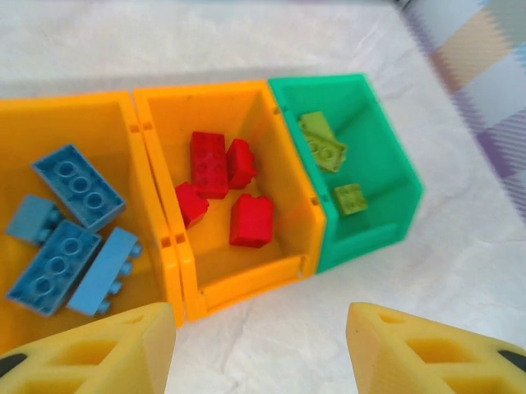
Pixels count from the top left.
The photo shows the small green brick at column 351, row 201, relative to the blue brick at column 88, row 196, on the right.
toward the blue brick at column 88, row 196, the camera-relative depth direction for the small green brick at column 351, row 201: closer
